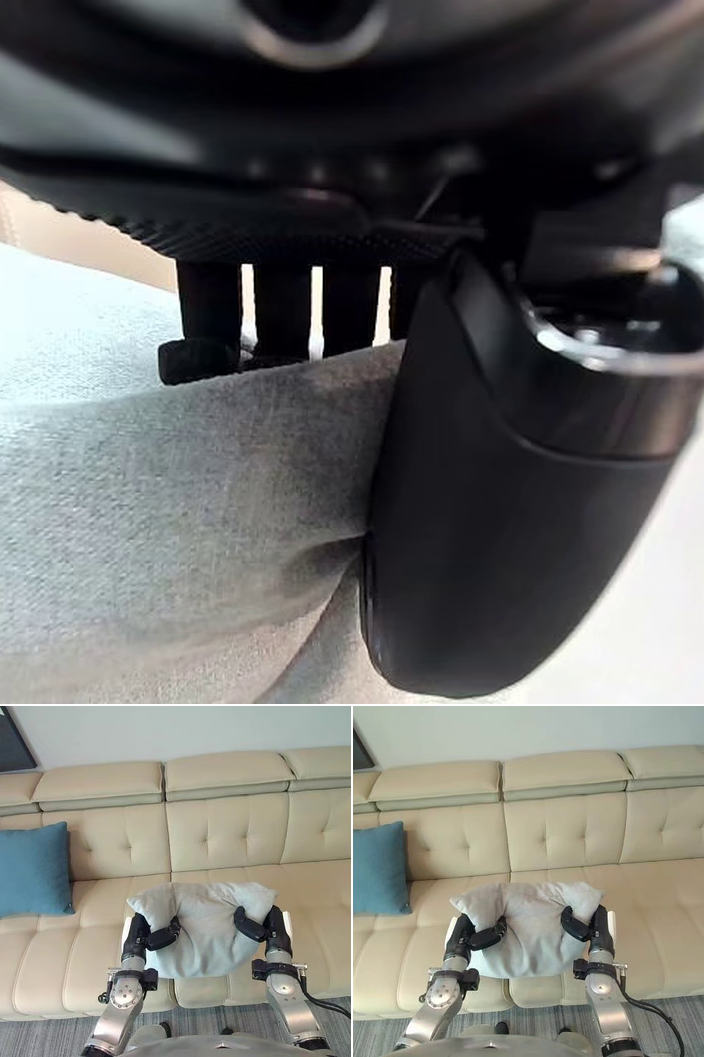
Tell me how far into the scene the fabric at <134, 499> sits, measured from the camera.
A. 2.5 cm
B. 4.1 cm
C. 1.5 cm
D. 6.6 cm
D
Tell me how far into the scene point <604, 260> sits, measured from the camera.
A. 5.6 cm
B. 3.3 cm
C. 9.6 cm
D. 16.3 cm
A
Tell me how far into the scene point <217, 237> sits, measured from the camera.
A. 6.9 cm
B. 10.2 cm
A
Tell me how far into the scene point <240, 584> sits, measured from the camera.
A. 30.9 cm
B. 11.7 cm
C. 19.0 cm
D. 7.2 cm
D
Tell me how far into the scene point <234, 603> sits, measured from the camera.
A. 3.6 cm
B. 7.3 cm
B
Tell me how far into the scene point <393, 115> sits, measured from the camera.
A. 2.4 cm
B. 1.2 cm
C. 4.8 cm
C
